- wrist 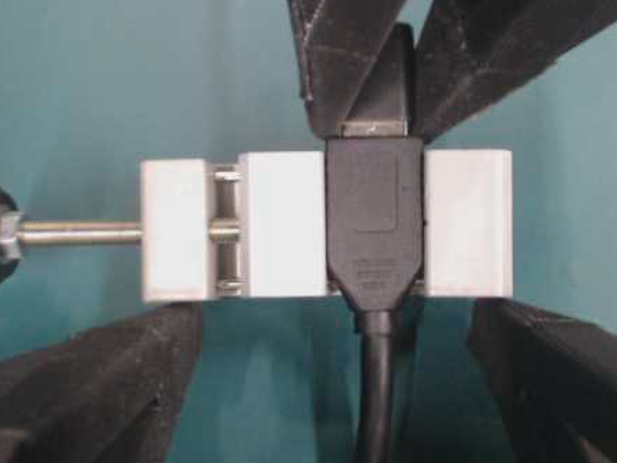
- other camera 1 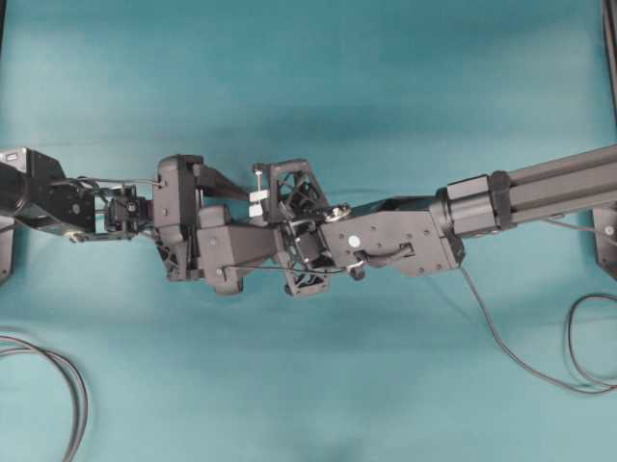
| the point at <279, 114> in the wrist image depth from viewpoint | 8.2 in |
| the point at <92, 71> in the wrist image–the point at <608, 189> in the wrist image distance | 5.0 in |
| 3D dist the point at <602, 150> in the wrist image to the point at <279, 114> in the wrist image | 3.0 in |
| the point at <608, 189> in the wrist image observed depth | 7.8 in |
